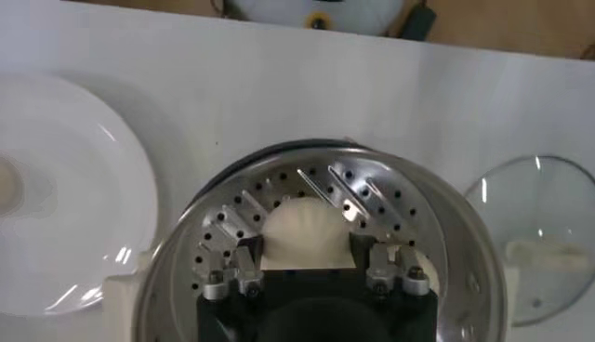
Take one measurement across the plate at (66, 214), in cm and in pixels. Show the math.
Physical size ≈ 29.7 cm
Edges: (79, 87), (79, 309)
Size in pixels = 309 − 87 = 222 px
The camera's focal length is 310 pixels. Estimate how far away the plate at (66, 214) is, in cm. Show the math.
Depth = focal length × physical size / size in pixels = 310 × 29.7 / 222 = 41.5 cm
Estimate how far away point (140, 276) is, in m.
0.244
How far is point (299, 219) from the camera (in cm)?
23.6
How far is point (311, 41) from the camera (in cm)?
41.0
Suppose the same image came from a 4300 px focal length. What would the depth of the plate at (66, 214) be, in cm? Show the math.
Depth = focal length × physical size / size in pixels = 4300 × 29.7 / 222 = 575.3 cm
